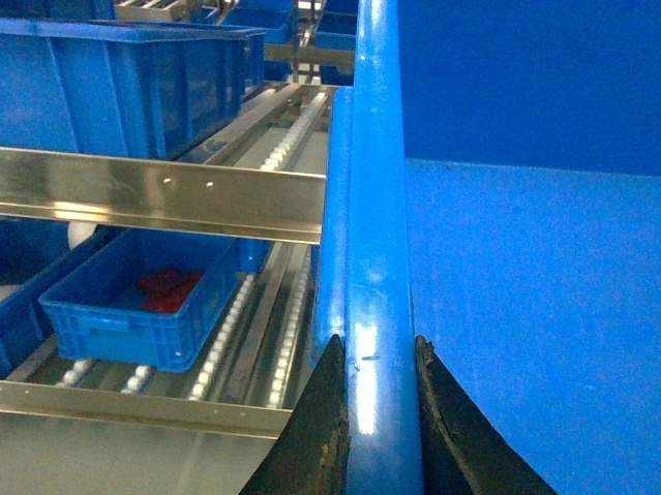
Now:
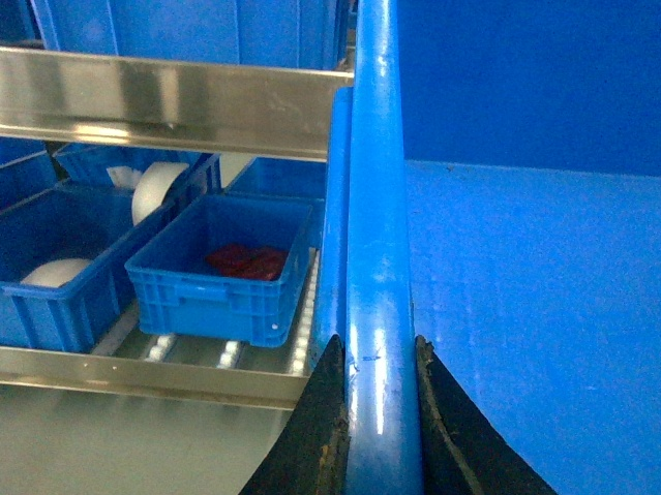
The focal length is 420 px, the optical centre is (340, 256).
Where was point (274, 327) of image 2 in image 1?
[178, 353]
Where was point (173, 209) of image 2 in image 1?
[107, 237]
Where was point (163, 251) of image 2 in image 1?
[85, 281]
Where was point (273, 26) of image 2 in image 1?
[100, 121]
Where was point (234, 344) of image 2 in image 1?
[144, 369]
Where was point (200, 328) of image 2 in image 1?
[112, 354]
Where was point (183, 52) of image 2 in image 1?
[30, 139]
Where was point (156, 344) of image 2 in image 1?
[72, 368]
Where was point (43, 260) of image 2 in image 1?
out of view
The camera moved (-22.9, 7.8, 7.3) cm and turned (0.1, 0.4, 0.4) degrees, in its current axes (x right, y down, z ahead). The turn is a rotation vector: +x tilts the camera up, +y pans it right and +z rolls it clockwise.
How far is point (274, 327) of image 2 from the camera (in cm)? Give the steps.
Match in image 1: (178, 353)
Lens distortion: small
With the camera's turn undone = (178, 353) rotated by (-0.1, -0.4, -0.4) degrees = (175, 355)
Parallax in x = 175 - 274 = -99 px
Pixels from centre = 175 - 340 = -165 px
Depth = (focal length * move right - pixels from centre * move ahead) / parallax = (420 * (-22.9) - (-165) * 7.3) / (-99) = (-9618 - (-1204.5)) / (-99) = -8413.5 / (-99) = 85.0 cm
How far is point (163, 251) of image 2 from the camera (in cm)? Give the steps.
Match in image 1: (85, 281)
Lens distortion: small
With the camera's turn undone = (85, 281) rotated by (-0.1, -0.4, -0.4) degrees = (81, 284)
Parallax in x = 81 - 163 = -82 px
Pixels from centre = 81 - 340 = -259 px
Depth = (focal length * move right - pixels from centre * move ahead) / parallax = (420 * (-22.9) - (-259) * 7.3) / (-82) = (-9618 - (-1890.7)) / (-82) = -7727.3 / (-82) = 94.2 cm
